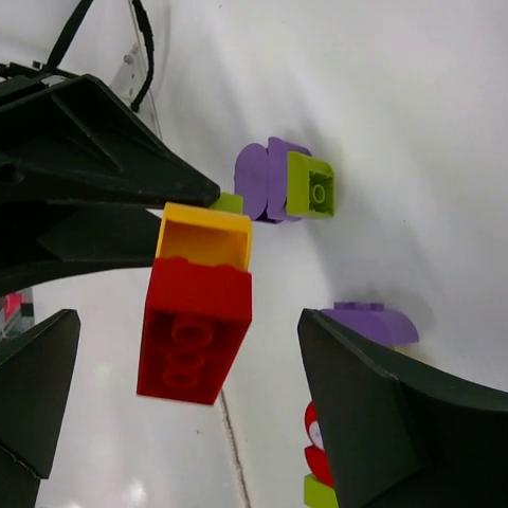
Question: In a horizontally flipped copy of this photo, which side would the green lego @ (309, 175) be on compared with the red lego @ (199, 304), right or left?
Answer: left

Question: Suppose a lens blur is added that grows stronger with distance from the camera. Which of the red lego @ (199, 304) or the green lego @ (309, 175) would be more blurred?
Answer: the green lego

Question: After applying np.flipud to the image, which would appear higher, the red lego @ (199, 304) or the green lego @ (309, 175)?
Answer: the red lego

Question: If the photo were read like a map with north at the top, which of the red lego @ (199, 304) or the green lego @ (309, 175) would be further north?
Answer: the green lego

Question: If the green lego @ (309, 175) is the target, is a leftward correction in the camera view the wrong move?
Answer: yes

